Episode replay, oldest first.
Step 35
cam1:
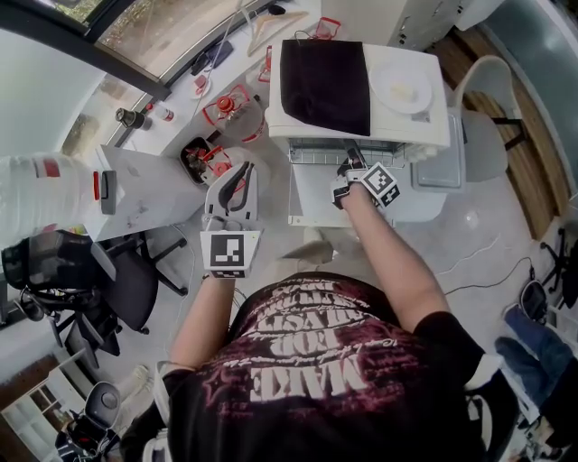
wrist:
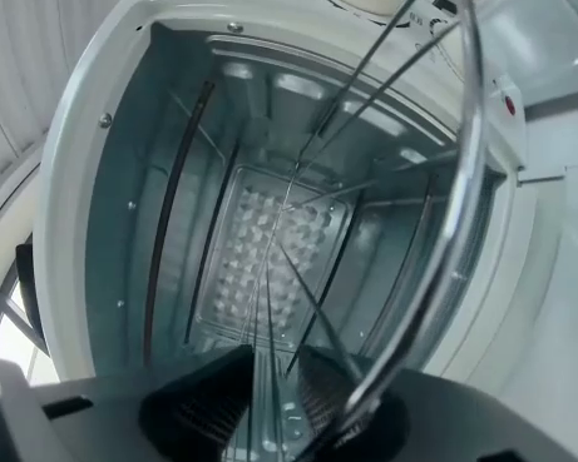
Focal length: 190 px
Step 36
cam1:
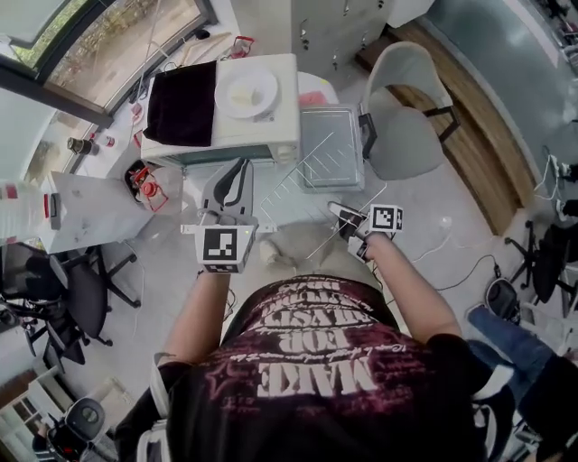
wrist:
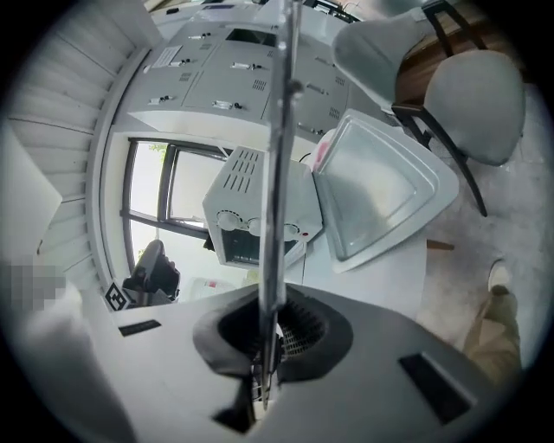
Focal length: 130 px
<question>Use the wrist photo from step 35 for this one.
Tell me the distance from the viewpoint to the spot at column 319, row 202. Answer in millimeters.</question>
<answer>348 mm.</answer>
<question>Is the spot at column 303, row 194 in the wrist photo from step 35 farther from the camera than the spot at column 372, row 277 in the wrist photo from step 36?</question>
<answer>Yep.</answer>
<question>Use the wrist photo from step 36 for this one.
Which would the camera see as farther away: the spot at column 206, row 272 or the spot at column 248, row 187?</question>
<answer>The spot at column 206, row 272.</answer>
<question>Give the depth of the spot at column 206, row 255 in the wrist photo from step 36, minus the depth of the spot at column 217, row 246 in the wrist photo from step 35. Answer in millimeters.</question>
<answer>1082 mm.</answer>
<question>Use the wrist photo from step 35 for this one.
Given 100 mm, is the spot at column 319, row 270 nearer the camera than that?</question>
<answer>Nope.</answer>
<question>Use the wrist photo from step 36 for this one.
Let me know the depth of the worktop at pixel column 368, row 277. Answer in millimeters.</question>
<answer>165 mm.</answer>
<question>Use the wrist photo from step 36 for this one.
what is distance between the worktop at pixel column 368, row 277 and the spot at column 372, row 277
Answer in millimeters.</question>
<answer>7 mm.</answer>
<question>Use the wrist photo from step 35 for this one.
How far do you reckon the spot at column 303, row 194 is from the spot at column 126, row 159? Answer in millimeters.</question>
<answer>276 mm.</answer>
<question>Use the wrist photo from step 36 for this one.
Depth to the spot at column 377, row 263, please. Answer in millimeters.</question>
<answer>157 mm.</answer>
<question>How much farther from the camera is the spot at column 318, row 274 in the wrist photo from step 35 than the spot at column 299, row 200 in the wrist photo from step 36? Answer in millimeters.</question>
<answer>58 mm.</answer>
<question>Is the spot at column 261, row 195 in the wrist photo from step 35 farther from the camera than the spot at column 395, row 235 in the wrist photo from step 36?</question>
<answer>Yep.</answer>
